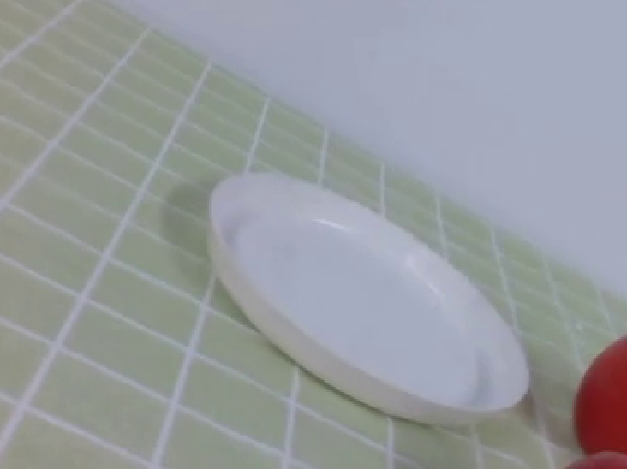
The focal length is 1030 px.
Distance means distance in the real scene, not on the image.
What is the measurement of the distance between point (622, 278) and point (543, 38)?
0.698ft

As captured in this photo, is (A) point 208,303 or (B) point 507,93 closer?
(A) point 208,303

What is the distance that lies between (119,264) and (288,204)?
6.38 inches

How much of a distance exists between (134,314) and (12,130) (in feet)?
0.517

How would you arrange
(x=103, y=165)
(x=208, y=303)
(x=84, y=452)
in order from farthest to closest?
(x=103, y=165) > (x=208, y=303) > (x=84, y=452)

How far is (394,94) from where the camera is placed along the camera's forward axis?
0.840 meters

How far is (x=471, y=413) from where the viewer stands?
1.646 feet

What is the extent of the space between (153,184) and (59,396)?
0.736 feet

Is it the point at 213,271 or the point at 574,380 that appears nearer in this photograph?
the point at 213,271

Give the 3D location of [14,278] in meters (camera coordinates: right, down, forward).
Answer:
(-0.127, 0.019, 0.442)

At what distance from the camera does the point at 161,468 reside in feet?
1.247

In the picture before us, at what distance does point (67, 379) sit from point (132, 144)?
0.830 feet

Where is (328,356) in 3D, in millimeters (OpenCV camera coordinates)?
(7, 57, 481)

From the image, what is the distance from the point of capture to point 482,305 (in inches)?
24.70

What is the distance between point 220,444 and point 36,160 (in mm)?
214

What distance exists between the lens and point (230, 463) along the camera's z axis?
0.403 metres

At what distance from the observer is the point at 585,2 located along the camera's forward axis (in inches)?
31.44

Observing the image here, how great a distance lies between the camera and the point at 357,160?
812mm

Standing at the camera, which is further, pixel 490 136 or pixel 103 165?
pixel 490 136

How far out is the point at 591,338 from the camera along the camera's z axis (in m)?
0.725

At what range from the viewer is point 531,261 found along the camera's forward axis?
0.805 m

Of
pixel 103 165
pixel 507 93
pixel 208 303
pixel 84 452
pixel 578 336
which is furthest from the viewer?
pixel 507 93

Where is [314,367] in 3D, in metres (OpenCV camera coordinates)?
(0.000, 0.063, 0.488)
